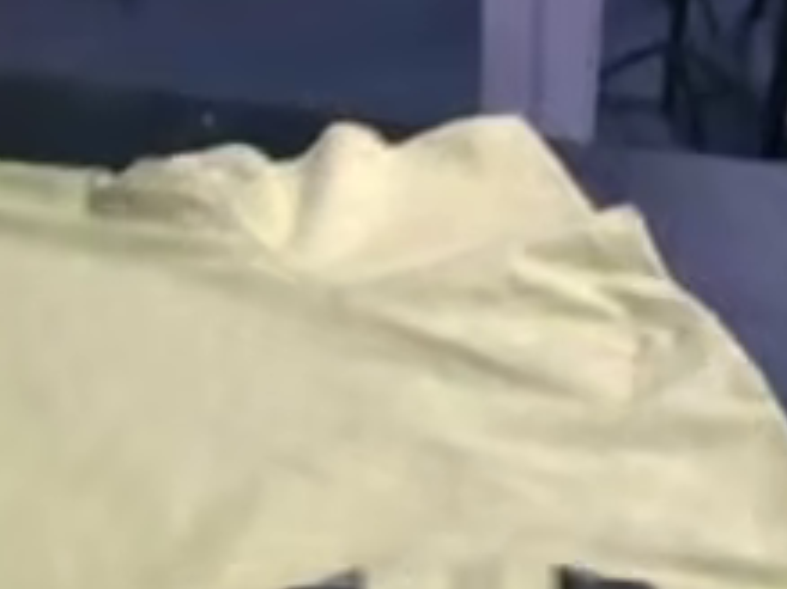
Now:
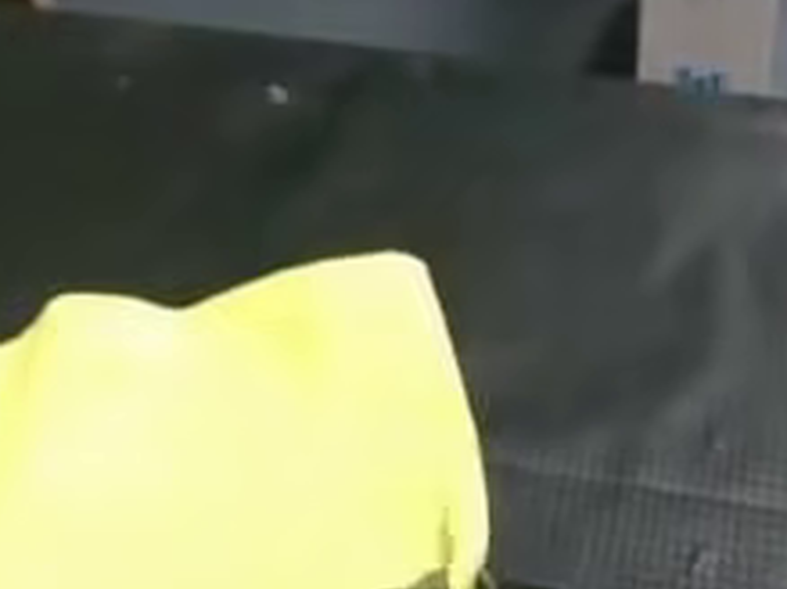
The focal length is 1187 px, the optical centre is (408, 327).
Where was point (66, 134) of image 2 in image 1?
[69, 130]
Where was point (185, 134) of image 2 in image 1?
[149, 133]
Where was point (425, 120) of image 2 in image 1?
[304, 133]
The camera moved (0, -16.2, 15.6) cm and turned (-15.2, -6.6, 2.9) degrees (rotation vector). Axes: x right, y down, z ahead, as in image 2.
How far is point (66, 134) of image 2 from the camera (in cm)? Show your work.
Same point in image 1: (69, 130)
Lens distortion: small
Corrected for the turn = (69, 130) rotated by (15.2, 6.6, -2.9) degrees = (174, -191)
Disparity in y = -191 - 134 = -325 px
Pixels from centre = -191 - 327 = -518 px
Depth = (focal length × move down - pixels from centre × move ahead) / disparity = (1187 × (-16.2) - (-518) × 15.6) / (-325) = (-19229.4 - (-8080.8)) / (-325) = -11148.6 / (-325) = 34.3 cm
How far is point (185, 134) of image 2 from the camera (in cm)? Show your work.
Same point in image 1: (149, 133)
Lens distortion: small
Corrected for the turn = (149, 133) rotated by (15.2, 6.6, -2.9) degrees = (257, -195)
Disparity in y = -195 - 134 = -329 px
Pixels from centre = -195 - 327 = -522 px
Depth = (focal length × move down - pixels from centre × move ahead) / disparity = (1187 × (-16.2) - (-522) × 15.6) / (-329) = (-19229.4 - (-8143.2)) / (-329) = -11086.2 / (-329) = 33.7 cm
